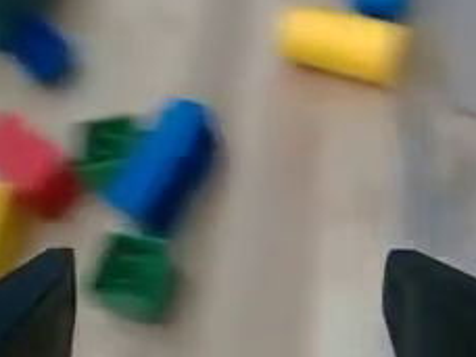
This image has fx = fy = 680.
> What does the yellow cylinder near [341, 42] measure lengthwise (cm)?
Somewhere around 6.4 cm.
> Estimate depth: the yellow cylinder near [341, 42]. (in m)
Roughly 0.338 m.
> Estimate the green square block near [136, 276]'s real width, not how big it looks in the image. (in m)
0.035 m
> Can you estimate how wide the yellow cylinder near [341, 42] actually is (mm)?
31 mm wide.
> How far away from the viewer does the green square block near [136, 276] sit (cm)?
The camera is 30.9 cm from the green square block near [136, 276].
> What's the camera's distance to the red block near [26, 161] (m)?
0.354 m.
